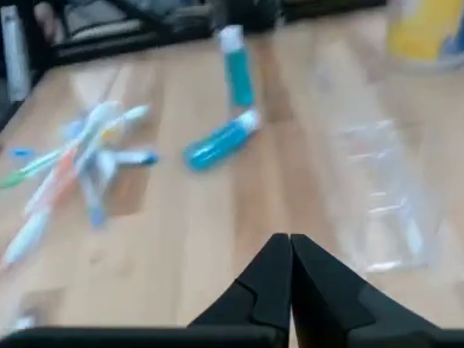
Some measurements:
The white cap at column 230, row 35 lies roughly 14.5 inches from the fingertips.
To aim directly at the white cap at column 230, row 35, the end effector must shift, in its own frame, up.
